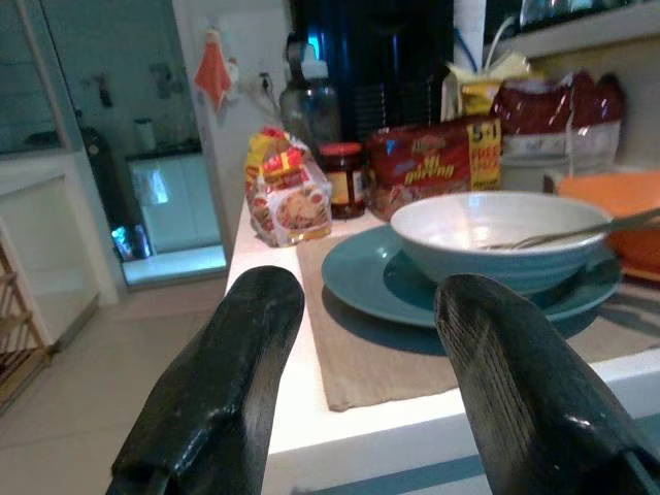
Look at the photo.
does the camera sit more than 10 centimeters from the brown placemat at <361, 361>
Yes
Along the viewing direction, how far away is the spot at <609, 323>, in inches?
It's 11.4 inches away.
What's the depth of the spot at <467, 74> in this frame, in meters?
I'd estimate 0.677 meters.
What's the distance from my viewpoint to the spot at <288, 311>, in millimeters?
I'd estimate 91 millimeters.
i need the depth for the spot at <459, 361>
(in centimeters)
Close to 9.6 centimeters.
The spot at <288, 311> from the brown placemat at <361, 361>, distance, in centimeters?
I'd say 20.5 centimeters.
